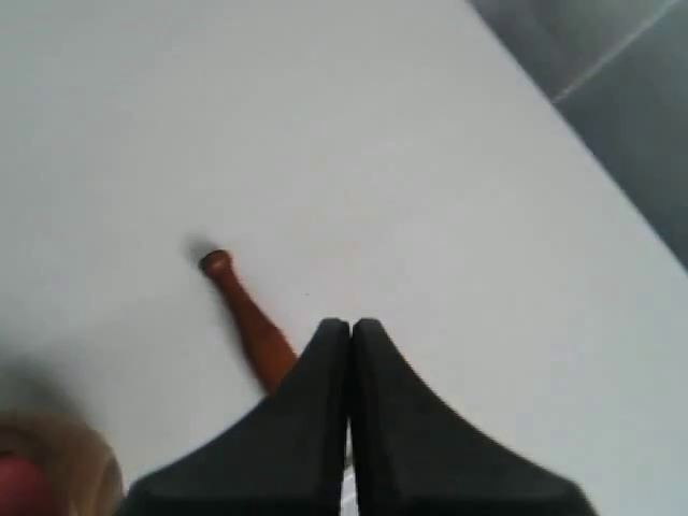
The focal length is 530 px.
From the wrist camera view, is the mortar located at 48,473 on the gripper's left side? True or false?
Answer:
true
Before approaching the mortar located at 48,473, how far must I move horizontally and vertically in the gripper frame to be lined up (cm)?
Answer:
left 13.5 centimetres / down 11.3 centimetres
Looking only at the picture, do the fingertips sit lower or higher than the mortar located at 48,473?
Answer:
higher
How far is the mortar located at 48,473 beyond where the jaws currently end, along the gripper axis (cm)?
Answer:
roughly 9.2 centimetres
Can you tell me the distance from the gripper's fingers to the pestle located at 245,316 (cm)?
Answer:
roughly 27.3 centimetres
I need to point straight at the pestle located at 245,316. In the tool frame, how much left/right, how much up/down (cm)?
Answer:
left 6.9 centimetres / down 11.4 centimetres
